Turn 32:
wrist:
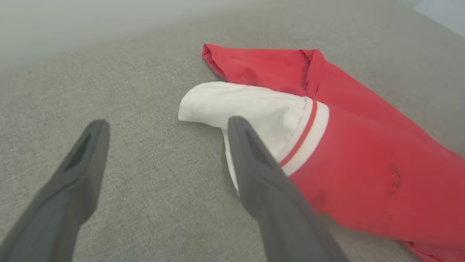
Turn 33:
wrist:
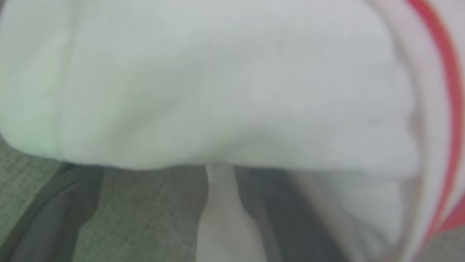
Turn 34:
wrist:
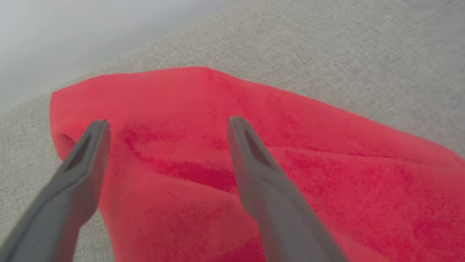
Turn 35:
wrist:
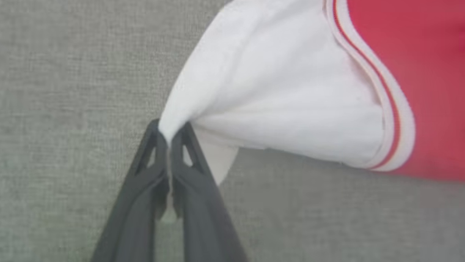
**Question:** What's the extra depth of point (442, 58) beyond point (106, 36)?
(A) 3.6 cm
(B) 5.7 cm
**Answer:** A

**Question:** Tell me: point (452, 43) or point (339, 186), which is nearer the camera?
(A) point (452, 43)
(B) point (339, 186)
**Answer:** B

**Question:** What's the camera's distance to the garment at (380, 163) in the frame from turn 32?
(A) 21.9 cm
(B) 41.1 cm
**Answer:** A

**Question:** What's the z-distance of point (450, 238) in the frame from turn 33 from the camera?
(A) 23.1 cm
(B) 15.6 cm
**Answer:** B

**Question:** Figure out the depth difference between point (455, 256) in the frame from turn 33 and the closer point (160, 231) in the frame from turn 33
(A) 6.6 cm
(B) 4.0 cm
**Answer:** A

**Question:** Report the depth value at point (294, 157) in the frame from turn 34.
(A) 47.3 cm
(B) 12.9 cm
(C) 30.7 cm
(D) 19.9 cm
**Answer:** D

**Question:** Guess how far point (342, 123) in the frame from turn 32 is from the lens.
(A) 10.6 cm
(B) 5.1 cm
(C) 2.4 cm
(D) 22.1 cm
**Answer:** D

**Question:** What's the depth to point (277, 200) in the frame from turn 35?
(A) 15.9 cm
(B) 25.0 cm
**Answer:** A

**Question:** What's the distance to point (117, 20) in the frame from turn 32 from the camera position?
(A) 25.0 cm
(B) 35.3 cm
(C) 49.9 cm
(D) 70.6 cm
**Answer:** C

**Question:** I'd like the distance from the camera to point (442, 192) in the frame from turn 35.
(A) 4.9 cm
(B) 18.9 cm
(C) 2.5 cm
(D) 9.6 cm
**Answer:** B

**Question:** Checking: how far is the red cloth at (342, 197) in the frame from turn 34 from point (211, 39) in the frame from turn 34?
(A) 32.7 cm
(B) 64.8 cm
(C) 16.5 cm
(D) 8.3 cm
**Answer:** C

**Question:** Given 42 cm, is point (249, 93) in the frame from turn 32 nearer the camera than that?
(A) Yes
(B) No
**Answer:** A

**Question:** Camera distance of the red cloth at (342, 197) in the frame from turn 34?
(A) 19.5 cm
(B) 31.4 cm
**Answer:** A

